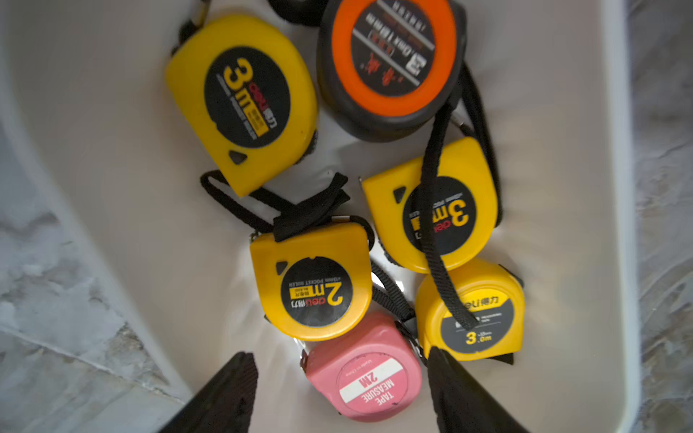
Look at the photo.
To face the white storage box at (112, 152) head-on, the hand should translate 76 mm to the left and 72 mm up.
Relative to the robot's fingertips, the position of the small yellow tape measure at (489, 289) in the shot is higher.
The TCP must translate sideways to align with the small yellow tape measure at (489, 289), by 74 mm to the right.
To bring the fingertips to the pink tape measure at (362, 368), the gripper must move 11 mm to the right, 46 mm down and 29 mm forward.
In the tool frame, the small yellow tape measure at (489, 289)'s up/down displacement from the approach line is 6 mm up.
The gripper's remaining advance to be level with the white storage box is 19 mm.
